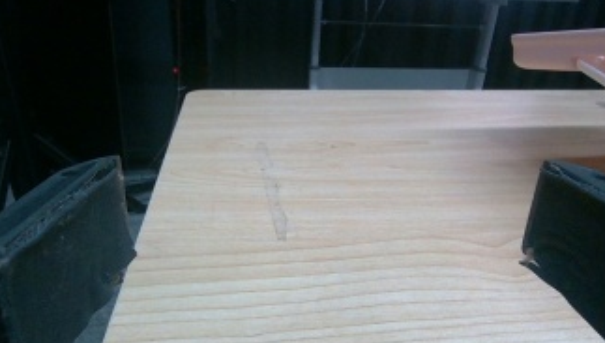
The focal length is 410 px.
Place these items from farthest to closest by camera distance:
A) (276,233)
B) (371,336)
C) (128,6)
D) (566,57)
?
(128,6) → (566,57) → (276,233) → (371,336)

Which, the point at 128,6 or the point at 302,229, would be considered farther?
the point at 128,6

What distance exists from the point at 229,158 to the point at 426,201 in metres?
0.136

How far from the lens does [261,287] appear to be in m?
0.177

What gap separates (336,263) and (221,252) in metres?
0.056

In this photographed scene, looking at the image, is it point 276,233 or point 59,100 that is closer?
point 276,233

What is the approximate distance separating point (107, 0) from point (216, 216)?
1028 mm

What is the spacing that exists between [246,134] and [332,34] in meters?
0.969

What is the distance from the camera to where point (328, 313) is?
0.544 feet

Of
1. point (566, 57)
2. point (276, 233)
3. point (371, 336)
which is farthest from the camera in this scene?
point (566, 57)

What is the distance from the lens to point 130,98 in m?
1.141

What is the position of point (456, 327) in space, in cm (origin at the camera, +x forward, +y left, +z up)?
(16.6, -6.1, -6.2)

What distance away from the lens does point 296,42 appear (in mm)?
1167

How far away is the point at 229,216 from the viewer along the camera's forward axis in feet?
0.742

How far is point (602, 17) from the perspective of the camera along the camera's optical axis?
1.343 metres

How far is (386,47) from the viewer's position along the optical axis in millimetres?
1261

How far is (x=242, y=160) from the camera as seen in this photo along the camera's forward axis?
290mm

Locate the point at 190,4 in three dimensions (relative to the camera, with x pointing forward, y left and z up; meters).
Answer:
(0.986, 0.280, 0.414)

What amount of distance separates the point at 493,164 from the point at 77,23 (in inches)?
42.73

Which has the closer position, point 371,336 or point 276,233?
point 371,336

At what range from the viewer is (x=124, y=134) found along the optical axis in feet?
3.860

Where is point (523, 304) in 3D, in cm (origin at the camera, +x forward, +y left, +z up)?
(18.0, -9.6, -5.8)

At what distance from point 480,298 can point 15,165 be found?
76.3cm
